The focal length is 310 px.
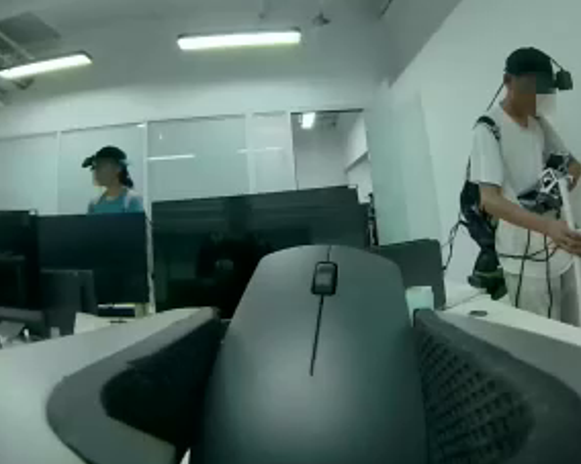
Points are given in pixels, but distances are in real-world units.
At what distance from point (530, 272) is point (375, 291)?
1311mm

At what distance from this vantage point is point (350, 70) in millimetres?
3660

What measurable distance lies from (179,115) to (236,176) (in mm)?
1086

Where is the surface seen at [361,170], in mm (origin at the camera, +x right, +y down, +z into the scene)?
(959, -813, 4063)

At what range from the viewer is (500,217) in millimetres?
990

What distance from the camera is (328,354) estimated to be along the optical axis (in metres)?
0.085

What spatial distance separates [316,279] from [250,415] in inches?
1.75

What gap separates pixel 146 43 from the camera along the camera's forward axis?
11.386ft

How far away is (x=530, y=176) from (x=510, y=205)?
8.10 inches

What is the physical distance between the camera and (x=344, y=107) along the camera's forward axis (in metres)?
3.697

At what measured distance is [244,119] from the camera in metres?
3.663

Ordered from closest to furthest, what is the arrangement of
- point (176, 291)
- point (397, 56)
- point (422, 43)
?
1. point (176, 291)
2. point (422, 43)
3. point (397, 56)

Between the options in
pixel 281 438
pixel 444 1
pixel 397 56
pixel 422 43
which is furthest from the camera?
pixel 397 56

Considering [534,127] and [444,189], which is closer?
[534,127]

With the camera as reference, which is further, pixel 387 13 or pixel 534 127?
pixel 387 13

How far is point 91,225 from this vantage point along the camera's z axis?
1.262 meters

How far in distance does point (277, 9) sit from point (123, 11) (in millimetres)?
2016

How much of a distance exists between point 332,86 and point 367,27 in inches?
43.41

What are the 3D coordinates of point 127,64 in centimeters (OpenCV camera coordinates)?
(-223.8, -213.3, 349.4)

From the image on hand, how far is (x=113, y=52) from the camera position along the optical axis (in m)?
3.456

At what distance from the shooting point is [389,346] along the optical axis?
9.0cm

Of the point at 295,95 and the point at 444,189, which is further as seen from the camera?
the point at 295,95

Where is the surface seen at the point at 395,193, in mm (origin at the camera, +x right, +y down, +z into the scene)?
(1167, -404, 3298)
